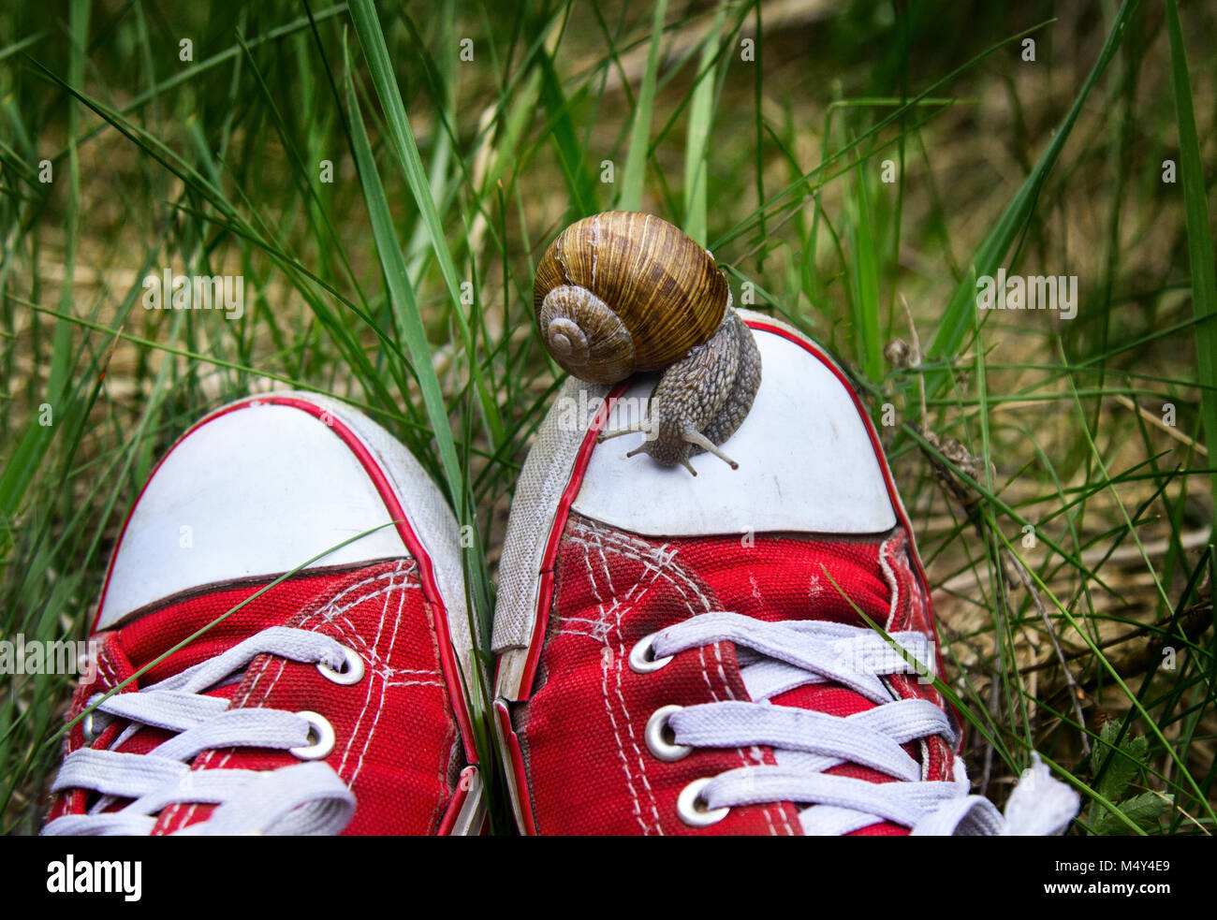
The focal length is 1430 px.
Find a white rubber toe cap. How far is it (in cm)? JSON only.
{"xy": [250, 503], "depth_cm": 33.0}
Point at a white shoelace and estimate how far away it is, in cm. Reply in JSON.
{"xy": [844, 736], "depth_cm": 29.5}
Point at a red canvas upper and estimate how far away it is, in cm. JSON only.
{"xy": [622, 700], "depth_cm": 29.8}
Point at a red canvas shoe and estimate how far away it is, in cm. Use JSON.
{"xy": [726, 629], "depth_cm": 29.9}
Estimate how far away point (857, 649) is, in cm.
31.0
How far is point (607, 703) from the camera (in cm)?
29.8
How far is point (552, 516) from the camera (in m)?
0.319
